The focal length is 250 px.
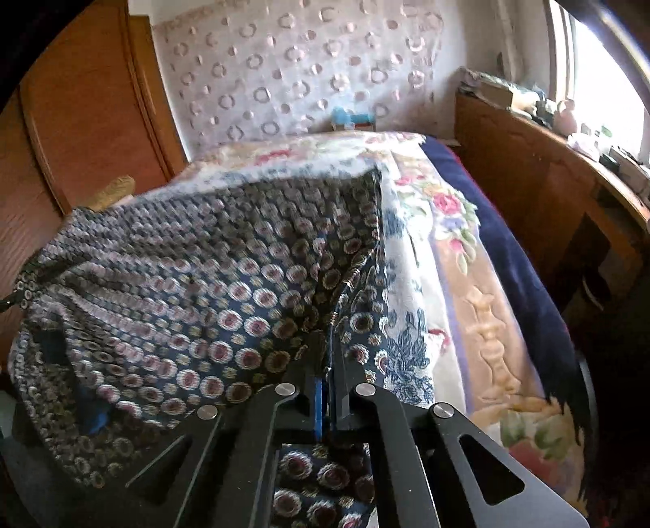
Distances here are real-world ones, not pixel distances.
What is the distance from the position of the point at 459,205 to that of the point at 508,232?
0.623ft

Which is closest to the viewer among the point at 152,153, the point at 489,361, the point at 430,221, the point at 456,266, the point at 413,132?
the point at 489,361

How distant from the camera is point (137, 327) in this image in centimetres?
17.5

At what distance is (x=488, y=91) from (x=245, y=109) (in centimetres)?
179.1

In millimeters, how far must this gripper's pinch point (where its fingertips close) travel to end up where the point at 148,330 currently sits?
158

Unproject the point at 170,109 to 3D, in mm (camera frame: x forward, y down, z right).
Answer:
(1525, -1461, -1349)

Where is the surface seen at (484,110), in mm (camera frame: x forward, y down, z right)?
(1110, -1063, 1022)

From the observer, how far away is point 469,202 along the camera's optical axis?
742mm

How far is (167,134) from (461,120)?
235.0 cm

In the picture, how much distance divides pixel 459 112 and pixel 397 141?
91.0 centimetres

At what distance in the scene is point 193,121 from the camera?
5.533ft

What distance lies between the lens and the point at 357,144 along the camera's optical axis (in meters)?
1.155

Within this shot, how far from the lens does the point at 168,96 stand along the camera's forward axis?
4.791 feet

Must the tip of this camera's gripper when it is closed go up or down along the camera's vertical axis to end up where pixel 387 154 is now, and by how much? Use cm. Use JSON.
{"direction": "up", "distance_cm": 58.8}

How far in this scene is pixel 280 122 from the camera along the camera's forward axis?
5.708 ft

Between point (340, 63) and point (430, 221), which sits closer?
point (430, 221)

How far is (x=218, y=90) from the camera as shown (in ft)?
4.915

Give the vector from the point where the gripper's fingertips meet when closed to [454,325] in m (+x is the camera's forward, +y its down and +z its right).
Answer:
(0.333, 0.063, 0.265)

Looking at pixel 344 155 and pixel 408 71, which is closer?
pixel 344 155

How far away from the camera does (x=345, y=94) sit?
155.3cm

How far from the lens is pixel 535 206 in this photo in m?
0.886

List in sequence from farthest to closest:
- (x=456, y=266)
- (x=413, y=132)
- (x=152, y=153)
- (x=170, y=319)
(x=413, y=132) → (x=152, y=153) → (x=456, y=266) → (x=170, y=319)

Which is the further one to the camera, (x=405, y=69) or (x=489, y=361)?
(x=405, y=69)

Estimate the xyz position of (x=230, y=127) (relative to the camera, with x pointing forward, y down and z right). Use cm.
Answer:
(175.8, -125.9, -79.1)

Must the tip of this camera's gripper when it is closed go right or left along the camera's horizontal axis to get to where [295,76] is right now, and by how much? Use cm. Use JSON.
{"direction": "left", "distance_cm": 21.6}

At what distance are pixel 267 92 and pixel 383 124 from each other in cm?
94.6

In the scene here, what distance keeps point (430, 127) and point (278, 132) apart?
1.240 meters
